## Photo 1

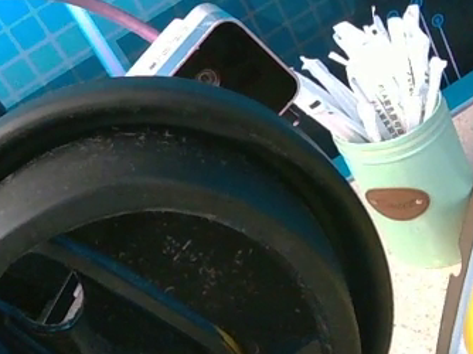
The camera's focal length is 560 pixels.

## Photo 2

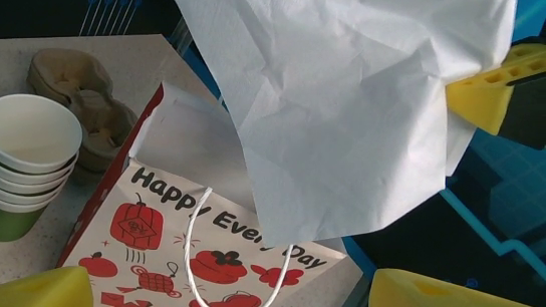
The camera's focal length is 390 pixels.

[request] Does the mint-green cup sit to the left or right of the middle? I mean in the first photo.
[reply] right
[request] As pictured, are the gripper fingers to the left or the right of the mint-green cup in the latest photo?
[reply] right
